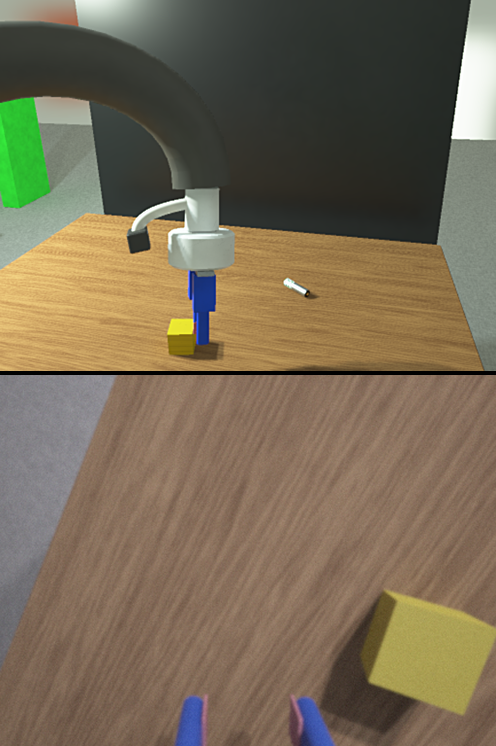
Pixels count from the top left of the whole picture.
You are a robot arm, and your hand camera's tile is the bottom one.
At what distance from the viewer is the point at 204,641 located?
19.3 centimetres

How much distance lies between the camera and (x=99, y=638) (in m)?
0.208

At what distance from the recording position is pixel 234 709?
0.192m

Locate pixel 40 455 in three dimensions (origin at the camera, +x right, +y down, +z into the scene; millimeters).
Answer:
(-615, -310, 1006)

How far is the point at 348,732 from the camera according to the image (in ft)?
0.588

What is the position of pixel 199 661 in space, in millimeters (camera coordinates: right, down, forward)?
(-28, 58, 195)

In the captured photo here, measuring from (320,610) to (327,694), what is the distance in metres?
0.044

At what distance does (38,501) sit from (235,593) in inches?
41.53

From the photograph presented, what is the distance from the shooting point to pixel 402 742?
174mm

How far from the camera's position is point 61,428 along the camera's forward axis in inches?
38.83

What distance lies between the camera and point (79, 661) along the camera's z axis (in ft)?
0.695

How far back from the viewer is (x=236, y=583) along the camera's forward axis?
0.617 ft

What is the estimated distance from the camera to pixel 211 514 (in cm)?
18.9

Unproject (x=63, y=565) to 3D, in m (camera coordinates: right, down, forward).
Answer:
(-0.116, 0.003, 0.211)
